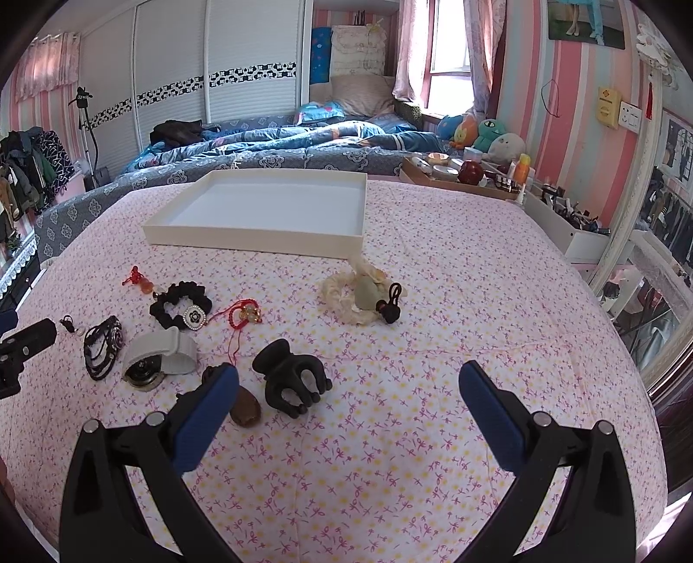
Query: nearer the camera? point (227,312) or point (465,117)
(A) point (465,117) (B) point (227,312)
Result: (B)
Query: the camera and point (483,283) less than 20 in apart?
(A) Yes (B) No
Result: (A)
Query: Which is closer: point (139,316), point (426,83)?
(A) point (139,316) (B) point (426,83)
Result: (A)
